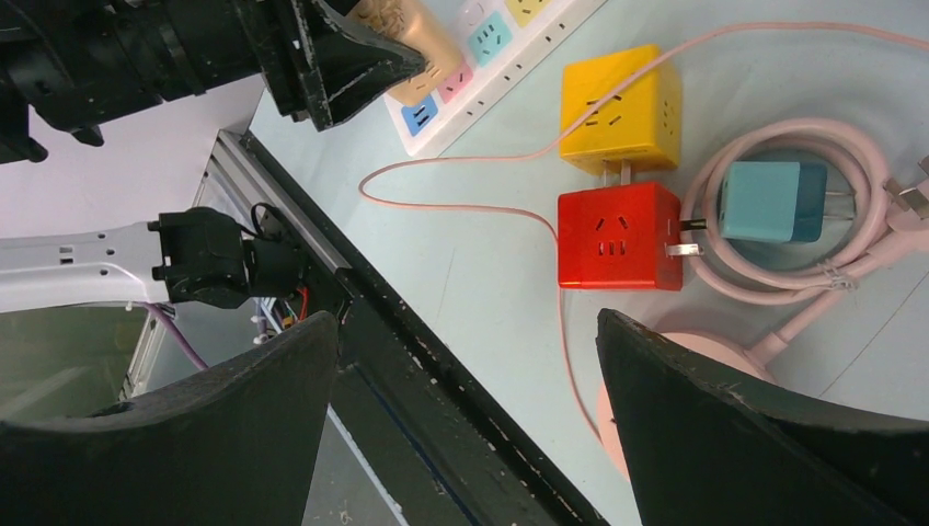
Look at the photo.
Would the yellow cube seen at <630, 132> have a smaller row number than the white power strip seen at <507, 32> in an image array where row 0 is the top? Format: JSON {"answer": "no"}
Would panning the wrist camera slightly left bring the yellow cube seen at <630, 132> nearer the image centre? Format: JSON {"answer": "no"}
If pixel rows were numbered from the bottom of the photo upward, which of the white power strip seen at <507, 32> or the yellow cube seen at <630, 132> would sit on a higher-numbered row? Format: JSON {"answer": "the white power strip"}
